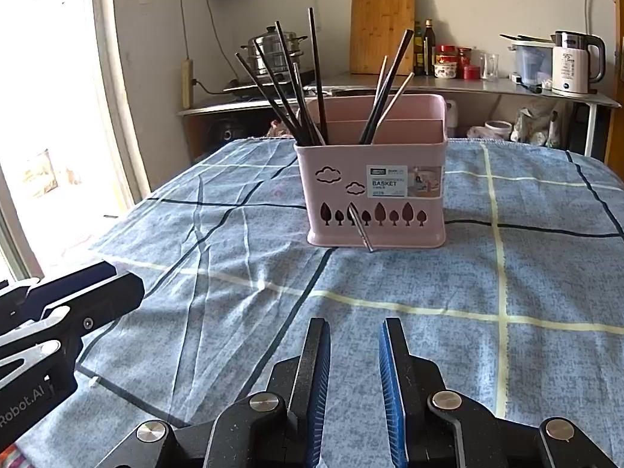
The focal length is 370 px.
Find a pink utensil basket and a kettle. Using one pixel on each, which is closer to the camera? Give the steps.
Pink utensil basket: at (391, 179), depth ≈ 34.7 cm
Kettle: at (572, 76), depth ≈ 103.2 cm
Depths: 34.7 < 103.2
Answer: pink utensil basket
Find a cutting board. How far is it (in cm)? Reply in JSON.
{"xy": [382, 11], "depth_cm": 146.9}
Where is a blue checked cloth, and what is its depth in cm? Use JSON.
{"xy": [552, 301], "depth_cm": 27.7}
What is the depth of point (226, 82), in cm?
177.4
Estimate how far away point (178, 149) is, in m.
1.58
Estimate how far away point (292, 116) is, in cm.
35.9
